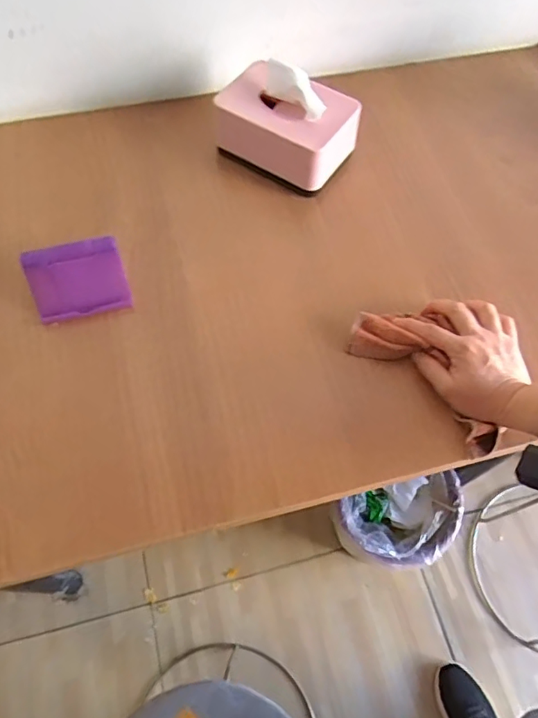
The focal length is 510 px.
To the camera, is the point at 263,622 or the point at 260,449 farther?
the point at 263,622

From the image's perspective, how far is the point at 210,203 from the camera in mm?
637

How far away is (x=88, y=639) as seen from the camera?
3.394 ft

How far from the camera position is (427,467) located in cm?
49.5

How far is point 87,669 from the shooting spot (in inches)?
39.84

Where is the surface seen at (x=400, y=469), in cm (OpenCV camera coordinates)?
(12.8, 10.8, 49.6)

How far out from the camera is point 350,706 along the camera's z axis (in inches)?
40.06

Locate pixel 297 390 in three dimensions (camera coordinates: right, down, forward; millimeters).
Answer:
(30, 34, 539)

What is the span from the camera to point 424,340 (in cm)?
52.4

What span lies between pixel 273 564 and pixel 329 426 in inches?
27.99

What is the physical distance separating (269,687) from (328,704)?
121 millimetres

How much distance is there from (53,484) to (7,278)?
244 mm

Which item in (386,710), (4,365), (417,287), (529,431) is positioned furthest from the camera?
(386,710)

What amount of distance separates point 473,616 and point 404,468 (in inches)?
31.52

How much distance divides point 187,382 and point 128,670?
31.42 inches

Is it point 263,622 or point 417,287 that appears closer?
point 417,287

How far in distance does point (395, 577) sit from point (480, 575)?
0.19 meters

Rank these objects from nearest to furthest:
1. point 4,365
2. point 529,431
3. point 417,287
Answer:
point 529,431 → point 4,365 → point 417,287

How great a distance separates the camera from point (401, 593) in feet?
3.65

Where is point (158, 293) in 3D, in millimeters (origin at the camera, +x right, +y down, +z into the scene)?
(-126, -75, 579)

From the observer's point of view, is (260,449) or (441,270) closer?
(260,449)

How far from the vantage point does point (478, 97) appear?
734 millimetres

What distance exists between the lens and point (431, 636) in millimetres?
1075
